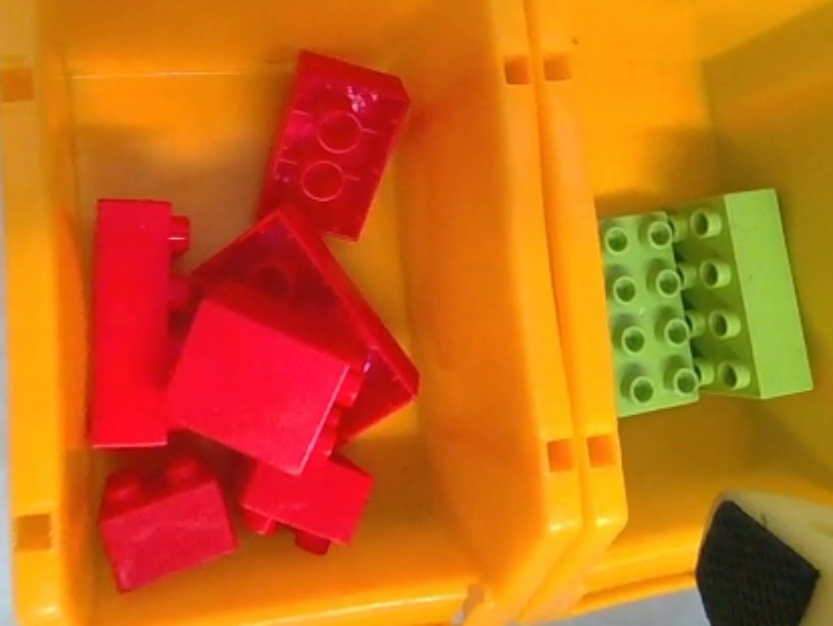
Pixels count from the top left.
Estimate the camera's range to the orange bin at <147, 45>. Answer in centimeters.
Approximately 21.8 centimeters

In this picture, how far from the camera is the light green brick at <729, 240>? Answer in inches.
Approximately 9.6 inches

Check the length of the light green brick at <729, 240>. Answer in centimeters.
Approximately 6.2 centimeters

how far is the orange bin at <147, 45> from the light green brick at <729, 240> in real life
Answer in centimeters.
Approximately 18.4 centimeters

